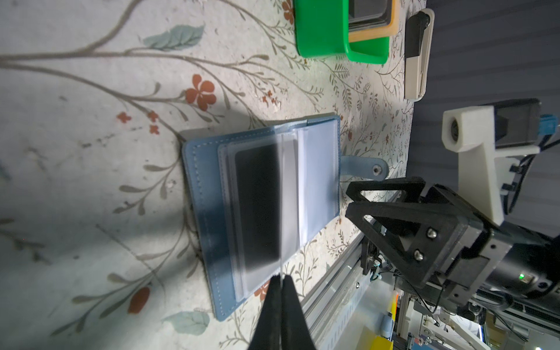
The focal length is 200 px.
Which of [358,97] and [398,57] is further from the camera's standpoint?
[398,57]

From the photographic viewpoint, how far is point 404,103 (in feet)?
1.481

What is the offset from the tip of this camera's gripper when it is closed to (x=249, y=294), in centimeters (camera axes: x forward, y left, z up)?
(3.5, 1.9, -2.2)

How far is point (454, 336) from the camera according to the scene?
37.15 inches

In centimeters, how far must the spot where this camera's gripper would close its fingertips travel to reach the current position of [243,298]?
4.6

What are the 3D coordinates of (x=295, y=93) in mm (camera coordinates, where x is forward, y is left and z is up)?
(149, -12, 58)

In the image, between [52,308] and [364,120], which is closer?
[52,308]

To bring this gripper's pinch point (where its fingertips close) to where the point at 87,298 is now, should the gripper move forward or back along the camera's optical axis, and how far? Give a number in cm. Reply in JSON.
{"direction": "back", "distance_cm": 2.1}

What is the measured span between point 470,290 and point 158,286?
213mm

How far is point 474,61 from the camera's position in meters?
0.487

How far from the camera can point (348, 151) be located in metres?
0.243

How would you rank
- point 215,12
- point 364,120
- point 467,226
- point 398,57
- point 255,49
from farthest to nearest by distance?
point 398,57 → point 364,120 → point 467,226 → point 255,49 → point 215,12

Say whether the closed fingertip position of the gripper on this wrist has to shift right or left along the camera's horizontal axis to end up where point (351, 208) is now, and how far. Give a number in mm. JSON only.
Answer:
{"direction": "right", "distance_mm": 66}

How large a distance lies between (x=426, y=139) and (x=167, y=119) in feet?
2.279

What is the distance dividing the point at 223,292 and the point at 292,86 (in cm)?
13.6

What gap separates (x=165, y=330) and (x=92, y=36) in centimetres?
11.9

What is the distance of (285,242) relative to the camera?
0.148m

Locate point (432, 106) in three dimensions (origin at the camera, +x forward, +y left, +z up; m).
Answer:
(0.556, -0.433, 0.184)

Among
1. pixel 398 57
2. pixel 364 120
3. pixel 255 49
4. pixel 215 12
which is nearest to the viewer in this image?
pixel 215 12

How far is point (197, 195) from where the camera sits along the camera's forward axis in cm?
9.4

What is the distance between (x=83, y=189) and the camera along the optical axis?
2.69 inches

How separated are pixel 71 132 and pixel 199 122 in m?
0.045

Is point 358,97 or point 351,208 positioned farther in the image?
point 358,97

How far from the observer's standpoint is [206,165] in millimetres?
94

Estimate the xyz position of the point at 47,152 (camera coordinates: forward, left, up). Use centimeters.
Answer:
(6.1, 7.3, 0.7)

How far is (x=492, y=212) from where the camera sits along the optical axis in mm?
151
